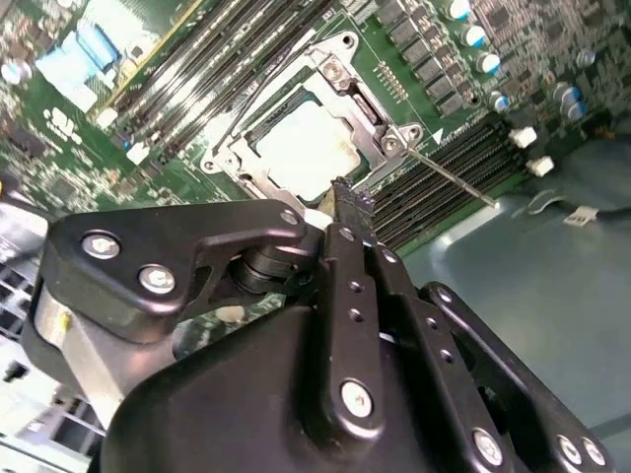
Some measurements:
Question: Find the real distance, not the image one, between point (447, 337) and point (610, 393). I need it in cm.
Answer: 8.1 centimetres

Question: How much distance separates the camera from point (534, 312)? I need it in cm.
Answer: 16.4 centimetres

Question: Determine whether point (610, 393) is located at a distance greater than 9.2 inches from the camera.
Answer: Nope

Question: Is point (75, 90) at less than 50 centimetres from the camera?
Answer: Yep

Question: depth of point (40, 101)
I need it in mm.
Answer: 192 millimetres

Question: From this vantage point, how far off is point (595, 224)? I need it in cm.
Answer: 17.2 centimetres

